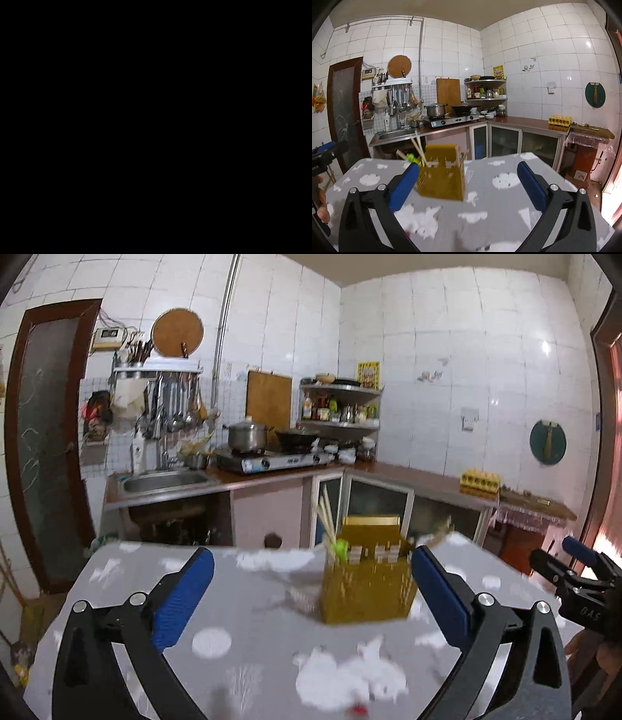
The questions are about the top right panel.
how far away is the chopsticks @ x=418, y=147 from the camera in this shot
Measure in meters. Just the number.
0.383
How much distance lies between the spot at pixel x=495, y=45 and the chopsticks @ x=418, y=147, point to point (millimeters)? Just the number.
2380
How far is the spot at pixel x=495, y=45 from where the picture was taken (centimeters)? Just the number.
189.9
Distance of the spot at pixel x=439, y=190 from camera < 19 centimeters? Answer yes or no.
no
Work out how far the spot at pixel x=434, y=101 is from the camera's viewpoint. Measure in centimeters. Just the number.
177.5
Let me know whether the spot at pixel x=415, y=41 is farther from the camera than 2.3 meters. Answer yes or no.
no
